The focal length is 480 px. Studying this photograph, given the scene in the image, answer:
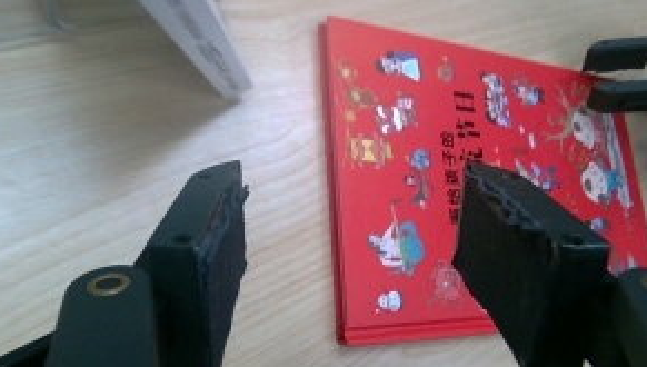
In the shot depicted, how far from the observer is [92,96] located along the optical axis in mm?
212

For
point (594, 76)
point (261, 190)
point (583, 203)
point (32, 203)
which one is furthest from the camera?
point (594, 76)

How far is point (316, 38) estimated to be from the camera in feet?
0.90

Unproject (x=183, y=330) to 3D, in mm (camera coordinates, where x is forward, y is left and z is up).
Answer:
(76, 22, -23)

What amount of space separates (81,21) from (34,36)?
0.070 feet

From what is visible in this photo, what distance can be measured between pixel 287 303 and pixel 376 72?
136 millimetres

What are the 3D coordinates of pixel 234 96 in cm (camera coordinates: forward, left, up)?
(23.7, 4.4, 4.3)

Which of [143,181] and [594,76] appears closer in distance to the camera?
[143,181]

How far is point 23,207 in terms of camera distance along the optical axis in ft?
0.62

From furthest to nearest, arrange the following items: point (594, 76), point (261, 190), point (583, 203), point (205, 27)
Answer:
point (594, 76) → point (583, 203) → point (261, 190) → point (205, 27)

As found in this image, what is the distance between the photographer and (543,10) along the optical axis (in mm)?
378

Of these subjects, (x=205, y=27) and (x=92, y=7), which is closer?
(x=205, y=27)

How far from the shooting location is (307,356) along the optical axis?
0.23 m

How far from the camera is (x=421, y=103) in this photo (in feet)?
0.93

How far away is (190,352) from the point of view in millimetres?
77

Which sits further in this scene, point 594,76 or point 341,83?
point 594,76

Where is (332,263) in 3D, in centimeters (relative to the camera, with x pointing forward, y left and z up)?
(24.5, -0.4, -4.1)

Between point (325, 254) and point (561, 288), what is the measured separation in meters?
0.17

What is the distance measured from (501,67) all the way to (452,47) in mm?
40

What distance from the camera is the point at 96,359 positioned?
0.05 m

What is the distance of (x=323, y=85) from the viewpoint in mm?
269

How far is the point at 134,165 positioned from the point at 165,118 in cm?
2.7

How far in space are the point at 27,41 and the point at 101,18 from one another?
3.4 cm
